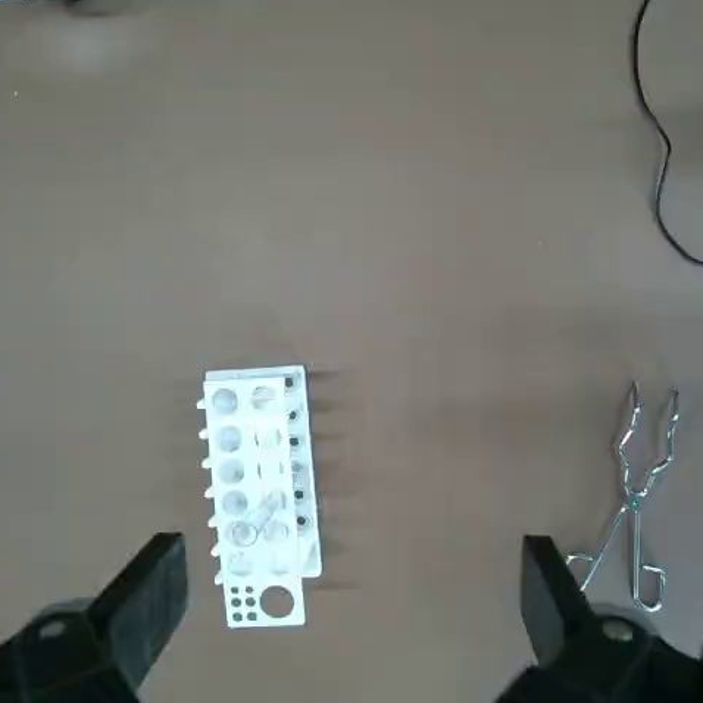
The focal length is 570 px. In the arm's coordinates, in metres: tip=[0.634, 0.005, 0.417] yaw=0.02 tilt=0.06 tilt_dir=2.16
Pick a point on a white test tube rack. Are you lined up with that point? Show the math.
White test tube rack: at (262, 491)
Going straight down, the gripper lands at: (401, 378)
Offset right in the image: about -0.117 m
Offset up in the image: about -0.090 m
Image right, in the arm's axes = (cos(yaw), sin(yaw)) = (cos(0.02), sin(0.02)) = (1.000, 0.020)
Image up, in the arm's axes = (-sin(yaw), cos(yaw)) = (-0.020, 1.000)
Move = offset right * image right + offset up * image up = -0.117 * (1.000, 0.020) + (-0.090) * (-0.020, 1.000) = (-0.115, -0.092) m
New position = tip + move = (0.634, 0.005) + (-0.115, -0.092) = (0.519, -0.087) m
Length of the move = sqrt((-0.115)^2 + (-0.092)^2) = 0.147 m
Lined up (within 0.02 m)? 0.147 >= 0.02, so no
